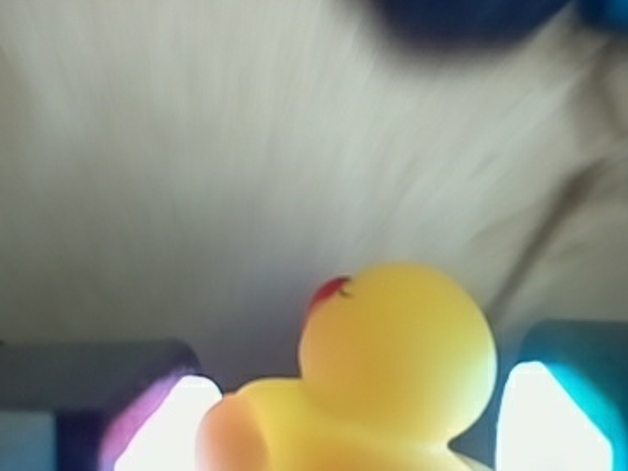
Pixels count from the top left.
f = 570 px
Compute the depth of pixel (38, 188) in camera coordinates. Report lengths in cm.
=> Around 9.8cm.
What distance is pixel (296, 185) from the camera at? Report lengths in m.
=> About 0.103m.
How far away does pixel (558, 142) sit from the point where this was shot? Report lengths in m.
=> About 0.106m.
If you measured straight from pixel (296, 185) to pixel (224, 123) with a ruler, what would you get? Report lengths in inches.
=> Around 0.7in, point to point.
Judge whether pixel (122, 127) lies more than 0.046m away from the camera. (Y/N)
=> Y.
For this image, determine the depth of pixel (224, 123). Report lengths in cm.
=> I'd estimate 10.0cm.
